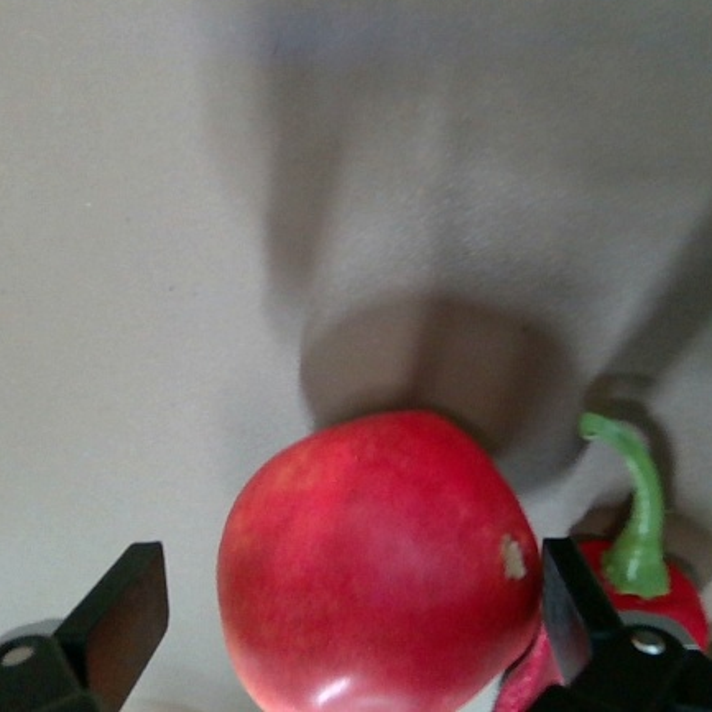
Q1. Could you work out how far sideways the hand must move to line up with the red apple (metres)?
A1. Right: 0.007 m.

